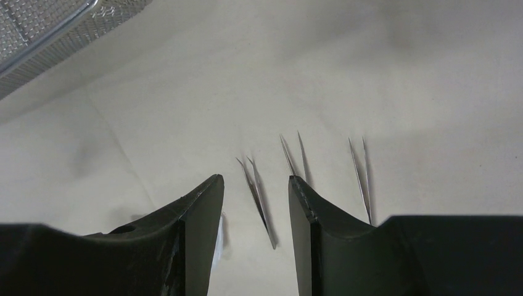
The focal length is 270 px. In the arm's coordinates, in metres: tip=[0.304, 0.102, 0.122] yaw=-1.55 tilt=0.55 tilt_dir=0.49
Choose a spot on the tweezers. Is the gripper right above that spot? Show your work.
Tweezers: at (259, 194)
Going straight down, the gripper lands at: (292, 124)
Gap right in the image: about -0.033 m
Gap up in the image: about -0.080 m
Image right, in the arm's axes = (cos(yaw), sin(yaw)) = (cos(-1.55), sin(-1.55)) = (0.021, -1.000)
Image up, in the arm's axes = (-sin(yaw), cos(yaw)) = (1.000, 0.021)
Move = gap right * image right + gap up * image up = -0.033 * (0.021, -1.000) + (-0.080) * (1.000, 0.021) = (-0.081, 0.031) m
Goal = tip + move = (0.304, 0.102) + (-0.081, 0.031) = (0.223, 0.133) m
Distance to move = sqrt((-0.081)^2 + 0.031^2) = 0.087 m
Lined up (within 0.02 m)? 0.087 >= 0.02, so no
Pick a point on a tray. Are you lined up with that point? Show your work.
Tray: at (49, 31)
Going straight down, the gripper lands at: (292, 124)
Gap right in the image: about -0.167 m
Gap up in the image: about 0.079 m
Image right, in the arm's axes = (cos(yaw), sin(yaw)) = (cos(-1.55), sin(-1.55)) = (0.021, -1.000)
Image up, in the arm's axes = (-sin(yaw), cos(yaw)) = (1.000, 0.021)
Move = gap right * image right + gap up * image up = -0.167 * (0.021, -1.000) + 0.079 * (1.000, 0.021) = (0.075, 0.169) m
Goal = tip + move = (0.304, 0.102) + (0.075, 0.169) = (0.379, 0.271) m
Distance to move = sqrt(0.075^2 + 0.169^2) = 0.185 m
Lined up (within 0.02 m)? 0.185 >= 0.02, so no
